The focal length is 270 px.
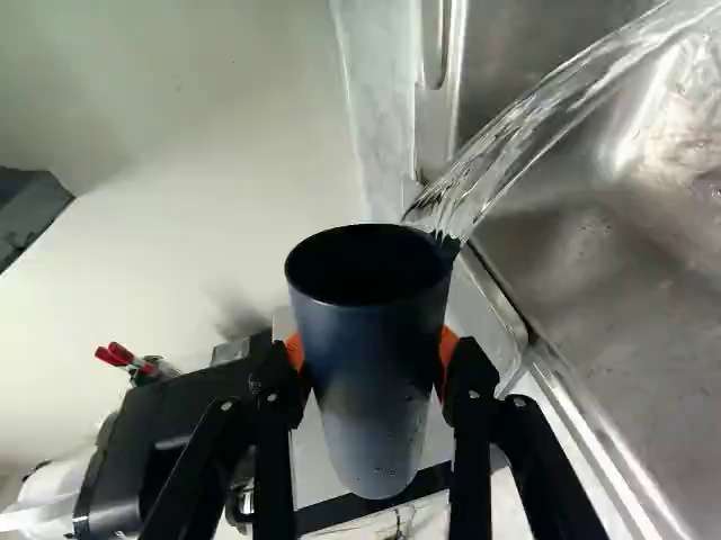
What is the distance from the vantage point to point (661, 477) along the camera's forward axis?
16.1 centimetres

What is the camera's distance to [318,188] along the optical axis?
47.4 cm

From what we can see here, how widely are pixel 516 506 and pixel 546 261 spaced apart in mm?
369

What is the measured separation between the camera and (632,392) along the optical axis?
0.641ft

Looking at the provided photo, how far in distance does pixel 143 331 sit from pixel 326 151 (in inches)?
23.32

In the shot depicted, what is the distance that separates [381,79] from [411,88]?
0.143 feet

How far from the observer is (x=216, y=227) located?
483 mm

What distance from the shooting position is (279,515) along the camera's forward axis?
8.1cm

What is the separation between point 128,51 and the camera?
0.301m

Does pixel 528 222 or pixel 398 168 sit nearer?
pixel 528 222

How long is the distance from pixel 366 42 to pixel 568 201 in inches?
12.35

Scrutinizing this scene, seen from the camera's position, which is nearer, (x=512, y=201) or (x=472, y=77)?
(x=472, y=77)

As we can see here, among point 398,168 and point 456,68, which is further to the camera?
point 398,168

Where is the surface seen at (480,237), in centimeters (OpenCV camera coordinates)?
(13.0, -4.9, 31.9)

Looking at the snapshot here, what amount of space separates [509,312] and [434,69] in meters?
0.264

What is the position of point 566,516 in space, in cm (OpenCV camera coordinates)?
(5.9, 7.2, 7.8)

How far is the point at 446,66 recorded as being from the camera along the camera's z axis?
0.888 feet

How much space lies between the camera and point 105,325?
58.3 cm

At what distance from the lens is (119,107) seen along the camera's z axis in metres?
0.336

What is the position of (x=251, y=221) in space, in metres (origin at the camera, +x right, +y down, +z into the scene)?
(-0.216, -0.106, 0.489)

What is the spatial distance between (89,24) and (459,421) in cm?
51.5

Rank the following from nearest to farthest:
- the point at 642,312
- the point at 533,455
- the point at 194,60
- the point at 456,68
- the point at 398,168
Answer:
the point at 533,455, the point at 642,312, the point at 456,68, the point at 194,60, the point at 398,168

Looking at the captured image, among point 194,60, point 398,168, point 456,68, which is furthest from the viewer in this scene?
point 398,168
